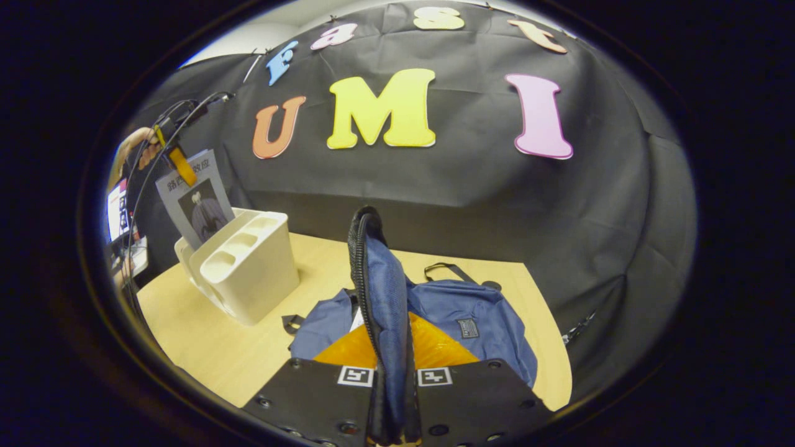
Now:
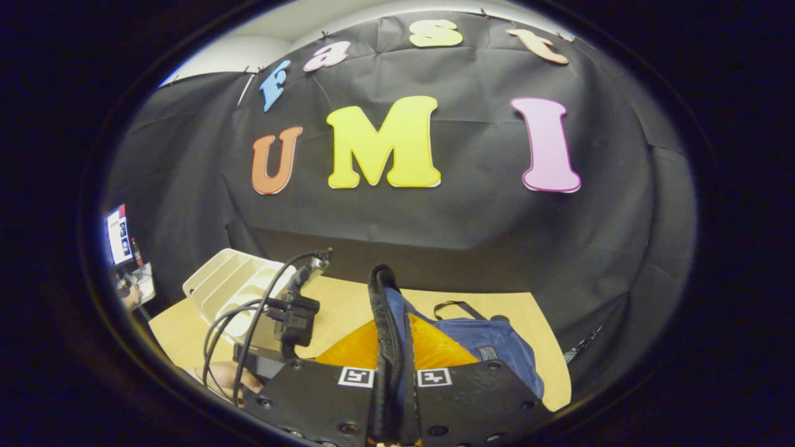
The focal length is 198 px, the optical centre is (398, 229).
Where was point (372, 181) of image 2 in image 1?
[370, 141]
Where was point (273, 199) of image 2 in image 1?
[272, 163]
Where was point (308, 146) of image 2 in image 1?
[310, 113]
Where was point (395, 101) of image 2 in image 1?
[396, 72]
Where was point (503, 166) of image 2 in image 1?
[496, 130]
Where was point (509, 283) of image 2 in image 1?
[502, 251]
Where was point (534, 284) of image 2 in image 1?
[528, 255]
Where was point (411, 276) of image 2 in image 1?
[403, 236]
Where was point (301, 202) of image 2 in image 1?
[299, 164]
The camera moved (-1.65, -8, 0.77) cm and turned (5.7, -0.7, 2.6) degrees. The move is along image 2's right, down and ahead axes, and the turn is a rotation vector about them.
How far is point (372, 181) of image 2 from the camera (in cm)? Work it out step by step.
In image 1: (370, 141)
Lens distortion: too large to triangulate
Depth ≈ 55.5 cm
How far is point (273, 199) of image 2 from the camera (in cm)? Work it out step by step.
In image 1: (272, 163)
Lens distortion: too large to triangulate
Depth ≈ 67.1 cm
